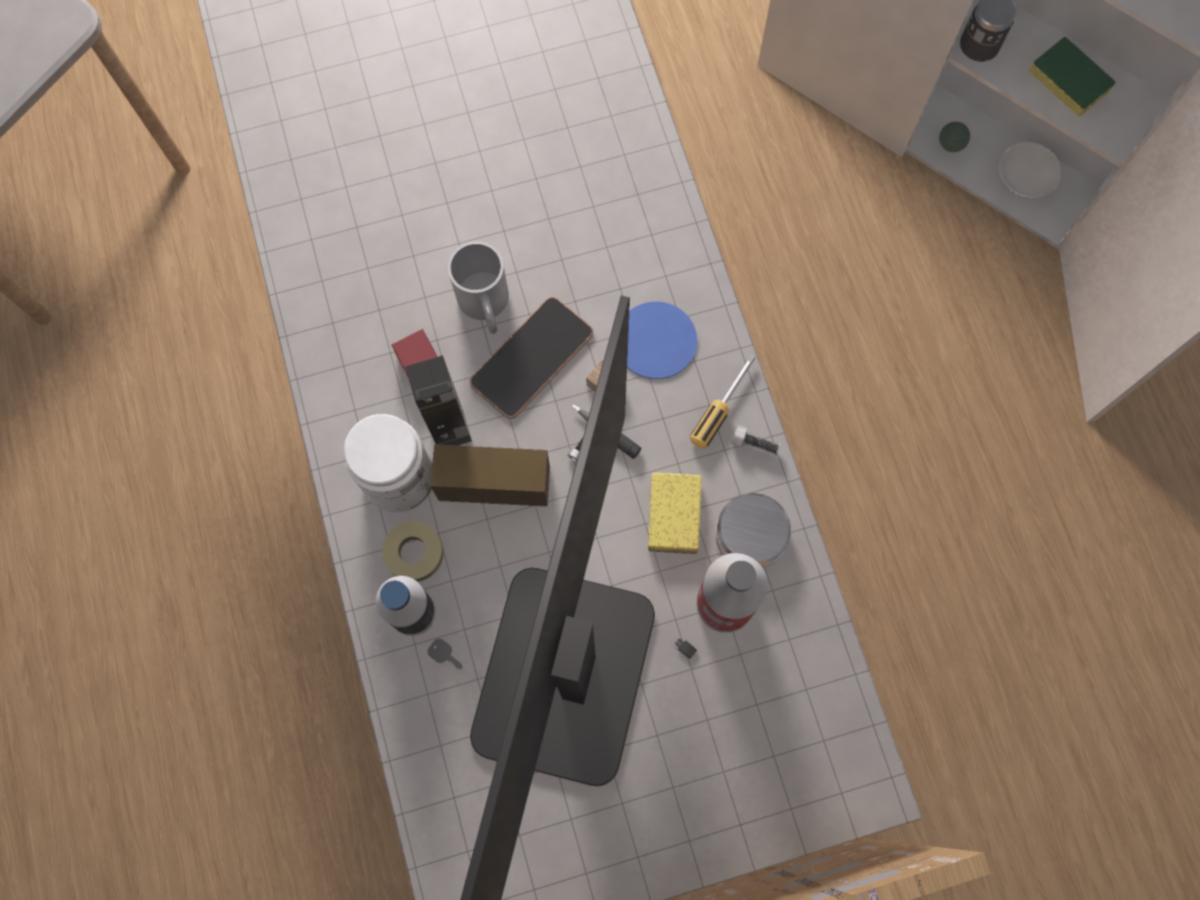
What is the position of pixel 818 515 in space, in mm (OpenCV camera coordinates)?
(381, 114, 2155)

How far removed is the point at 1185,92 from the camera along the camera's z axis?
1787mm

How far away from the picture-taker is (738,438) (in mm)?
1450

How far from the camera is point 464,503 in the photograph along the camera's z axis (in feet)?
4.77

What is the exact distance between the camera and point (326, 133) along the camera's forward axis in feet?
5.22

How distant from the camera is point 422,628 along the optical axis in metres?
1.39

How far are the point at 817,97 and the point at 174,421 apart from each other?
1341 mm

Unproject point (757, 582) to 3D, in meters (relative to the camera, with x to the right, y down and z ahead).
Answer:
(0.162, 0.136, 1.272)

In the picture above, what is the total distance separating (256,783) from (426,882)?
0.80 meters

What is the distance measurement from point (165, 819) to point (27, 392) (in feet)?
2.64

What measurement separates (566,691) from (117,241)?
150.5 cm

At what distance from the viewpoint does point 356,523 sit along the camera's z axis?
4.750 feet

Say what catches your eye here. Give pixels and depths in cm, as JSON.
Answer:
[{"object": "key", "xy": [442, 653], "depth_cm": 140.2}, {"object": "can", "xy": [753, 528], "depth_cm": 140.7}]

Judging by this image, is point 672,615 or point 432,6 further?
point 432,6

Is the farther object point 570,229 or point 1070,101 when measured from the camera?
point 1070,101

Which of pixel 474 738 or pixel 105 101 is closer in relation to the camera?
pixel 474 738

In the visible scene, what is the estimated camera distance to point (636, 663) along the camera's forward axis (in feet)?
4.56

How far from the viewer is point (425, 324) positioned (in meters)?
1.52
